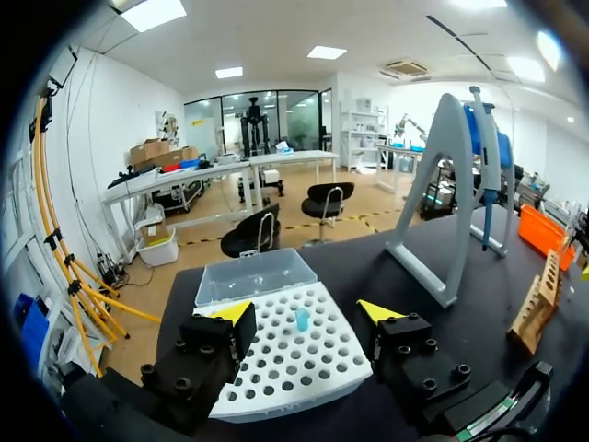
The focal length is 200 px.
Tell me the distance from the camera to the point at (160, 121). Give it in centimeters. Spell it out. Answer: two hundred sixty-four centimetres
Order the point at (219, 135) and the point at (167, 331) by distance to the camera: which is closest? Answer: the point at (167, 331)
Can you tell if the point at (285, 145) is more than 75 centimetres away from the camera? Reply YES or NO. Answer: YES
